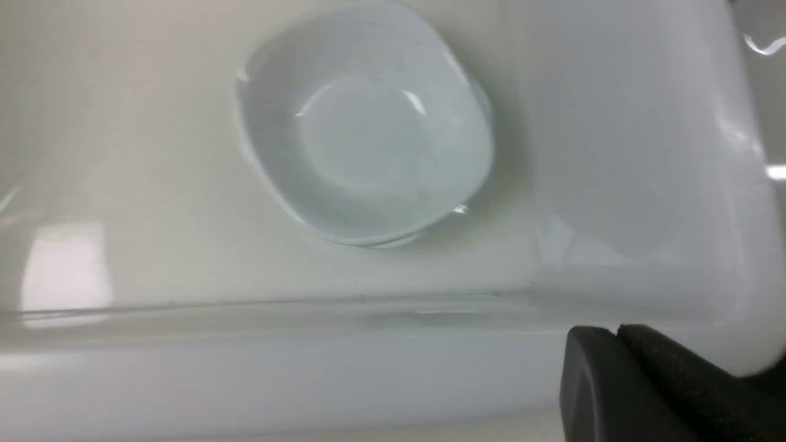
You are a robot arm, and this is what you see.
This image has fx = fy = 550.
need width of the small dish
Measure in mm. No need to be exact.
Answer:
About 121 millimetres.
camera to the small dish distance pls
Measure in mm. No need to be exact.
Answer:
About 303 millimetres.
